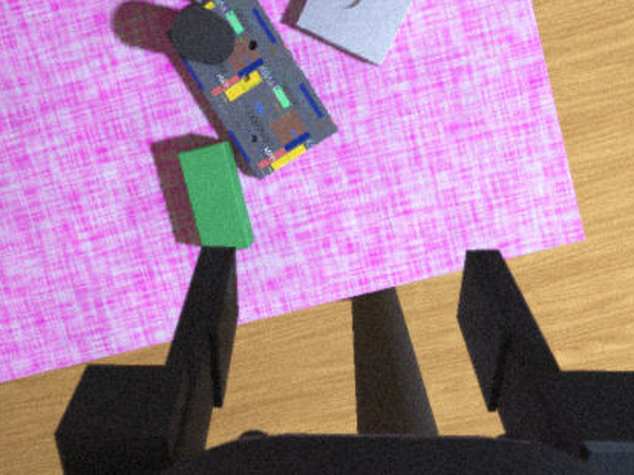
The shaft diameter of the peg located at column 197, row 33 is 0.032 m.
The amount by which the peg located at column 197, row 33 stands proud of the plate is 0.038 m.
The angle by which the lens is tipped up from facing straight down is 12°.
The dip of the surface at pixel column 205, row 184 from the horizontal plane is 0°.
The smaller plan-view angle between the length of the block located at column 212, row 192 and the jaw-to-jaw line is 76°.
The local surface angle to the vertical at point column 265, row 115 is 90°.
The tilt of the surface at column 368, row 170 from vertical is 90°.
